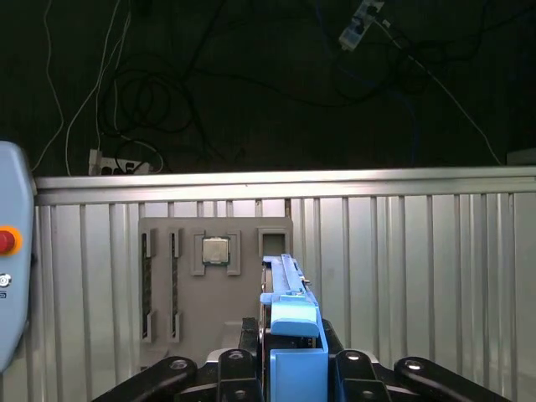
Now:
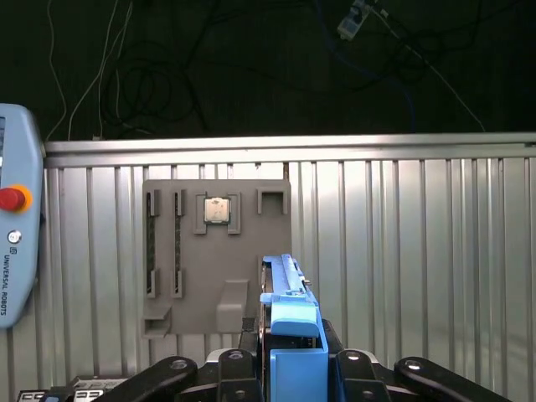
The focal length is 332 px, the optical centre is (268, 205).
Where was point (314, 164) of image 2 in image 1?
[317, 200]
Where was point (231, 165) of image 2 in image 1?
[231, 202]
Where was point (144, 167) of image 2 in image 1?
[140, 203]
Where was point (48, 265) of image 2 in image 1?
[40, 306]
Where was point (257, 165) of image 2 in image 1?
[258, 201]
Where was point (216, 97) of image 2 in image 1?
[215, 109]
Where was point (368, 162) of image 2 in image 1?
[374, 198]
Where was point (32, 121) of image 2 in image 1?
[22, 157]
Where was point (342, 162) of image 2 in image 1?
[346, 198]
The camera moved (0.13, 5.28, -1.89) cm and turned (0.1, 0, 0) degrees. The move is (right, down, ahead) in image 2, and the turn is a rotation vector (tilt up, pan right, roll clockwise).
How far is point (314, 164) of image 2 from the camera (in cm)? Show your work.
Same point in image 1: (317, 200)
Lens distortion: small
Without the rotation = (317, 200) rotated by (-0.1, 0, 0) degrees = (317, 201)
Parallax in y = 201 - 164 = 37 px
Pixels from centre = 201 - 205 = -4 px
Depth = (focal length * move down - pixels from centre * move ahead) / parallax = (332 * 5.28 - (-4) * (-1.89)) / 37 = (1752.96 - 7.56) / 37 = 1745.4 / 37 = 47.2 cm
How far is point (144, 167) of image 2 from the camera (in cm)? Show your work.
Same point in image 1: (140, 203)
Lens distortion: small
Without the rotation = (140, 203) rotated by (-0.1, 0, 0) degrees = (140, 204)
Parallax in y = 204 - 167 = 37 px
Pixels from centre = 204 - 205 = -1 px
Depth = (focal length * move down - pixels from centre * move ahead) / parallax = (332 * 5.28 - (-1) * (-1.89)) / 37 = (1752.96 - 1.89) / 37 = 1751.07 / 37 = 47.3 cm
